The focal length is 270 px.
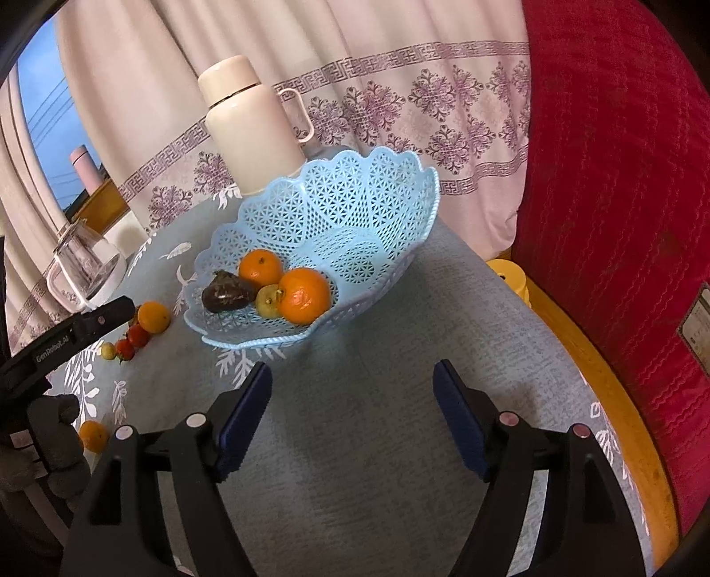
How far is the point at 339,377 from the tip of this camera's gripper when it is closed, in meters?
0.029

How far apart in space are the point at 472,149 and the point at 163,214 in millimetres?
862

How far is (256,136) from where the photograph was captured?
0.325 metres

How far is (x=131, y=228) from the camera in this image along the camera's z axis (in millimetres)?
582

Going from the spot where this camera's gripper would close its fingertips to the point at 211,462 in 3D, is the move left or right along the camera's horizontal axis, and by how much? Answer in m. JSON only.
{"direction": "left", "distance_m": 0.039}

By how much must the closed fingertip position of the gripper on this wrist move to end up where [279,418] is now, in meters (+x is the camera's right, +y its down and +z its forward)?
(-0.044, 0.038, 0.017)

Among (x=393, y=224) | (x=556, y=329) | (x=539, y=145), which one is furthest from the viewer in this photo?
(x=556, y=329)

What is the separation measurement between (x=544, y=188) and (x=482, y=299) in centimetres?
89.2

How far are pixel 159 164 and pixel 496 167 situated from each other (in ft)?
3.174

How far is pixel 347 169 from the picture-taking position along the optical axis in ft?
0.836

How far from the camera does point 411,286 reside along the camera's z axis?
0.187m

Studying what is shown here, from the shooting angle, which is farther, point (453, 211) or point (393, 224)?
point (453, 211)

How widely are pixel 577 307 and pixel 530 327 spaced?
0.930 m

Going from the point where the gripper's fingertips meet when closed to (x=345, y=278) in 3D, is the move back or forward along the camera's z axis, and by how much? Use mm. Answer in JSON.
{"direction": "forward", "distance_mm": 83}

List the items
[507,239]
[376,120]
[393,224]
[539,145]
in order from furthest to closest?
1. [507,239]
2. [539,145]
3. [376,120]
4. [393,224]

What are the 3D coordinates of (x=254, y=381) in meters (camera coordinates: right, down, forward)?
(-0.036, 0.033, 0.093)

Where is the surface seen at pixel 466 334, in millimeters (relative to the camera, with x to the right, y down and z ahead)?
(66, 24, 146)

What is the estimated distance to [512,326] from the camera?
140 mm

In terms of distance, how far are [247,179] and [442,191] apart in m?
0.580

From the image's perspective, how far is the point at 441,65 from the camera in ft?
1.546

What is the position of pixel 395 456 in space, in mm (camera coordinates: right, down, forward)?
(20, 77, 110)

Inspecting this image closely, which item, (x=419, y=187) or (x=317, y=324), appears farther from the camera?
(x=419, y=187)

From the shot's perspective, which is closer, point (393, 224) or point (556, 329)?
point (393, 224)

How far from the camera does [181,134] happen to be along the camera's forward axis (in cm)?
46.8

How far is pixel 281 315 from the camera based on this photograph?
19.9 centimetres

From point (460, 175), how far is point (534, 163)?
1.168 feet

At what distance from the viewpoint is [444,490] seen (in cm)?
9.1
